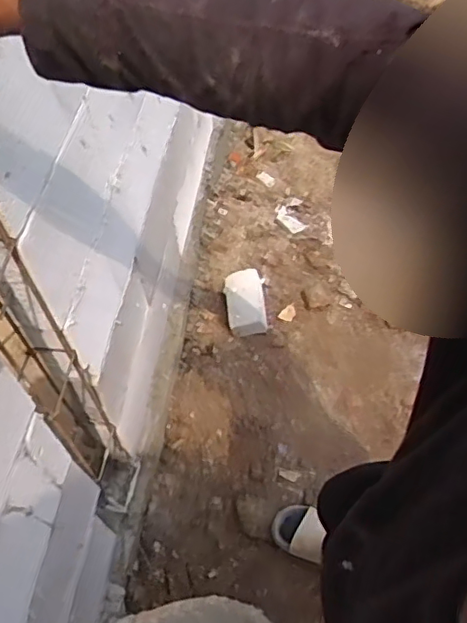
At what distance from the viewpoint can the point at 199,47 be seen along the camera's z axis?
13.15 inches

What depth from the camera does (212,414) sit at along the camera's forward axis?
1504mm

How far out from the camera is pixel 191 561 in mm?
1277

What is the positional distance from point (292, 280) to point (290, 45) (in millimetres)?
1408

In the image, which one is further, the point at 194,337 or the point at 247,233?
the point at 247,233

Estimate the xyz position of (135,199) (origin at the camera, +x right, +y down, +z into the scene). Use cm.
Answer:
(-19.1, -21.9, 111.7)

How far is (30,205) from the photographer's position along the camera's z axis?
27.93 inches

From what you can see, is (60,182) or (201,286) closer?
(60,182)

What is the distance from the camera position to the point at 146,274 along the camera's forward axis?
1.273 meters

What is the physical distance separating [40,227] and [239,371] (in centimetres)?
90.8

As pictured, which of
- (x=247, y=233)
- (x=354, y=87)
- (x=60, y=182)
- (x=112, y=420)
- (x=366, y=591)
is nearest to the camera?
(x=354, y=87)

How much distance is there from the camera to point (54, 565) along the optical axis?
3.197 feet

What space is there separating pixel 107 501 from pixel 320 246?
989 mm

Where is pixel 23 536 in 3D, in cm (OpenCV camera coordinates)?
(-28.3, 30.4, 78.3)

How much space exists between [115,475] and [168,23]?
1169 mm

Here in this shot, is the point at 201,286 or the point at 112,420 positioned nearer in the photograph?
the point at 112,420

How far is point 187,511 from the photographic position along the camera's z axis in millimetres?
1373

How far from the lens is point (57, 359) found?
0.935m

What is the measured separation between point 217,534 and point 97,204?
2.622 feet

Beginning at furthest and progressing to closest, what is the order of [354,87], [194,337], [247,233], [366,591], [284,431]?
[247,233] → [194,337] → [284,431] → [366,591] → [354,87]

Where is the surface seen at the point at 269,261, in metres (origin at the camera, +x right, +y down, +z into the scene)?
(0.112, -0.155, 1.767)

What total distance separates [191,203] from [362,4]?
4.151 ft

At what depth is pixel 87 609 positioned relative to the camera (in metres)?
1.145
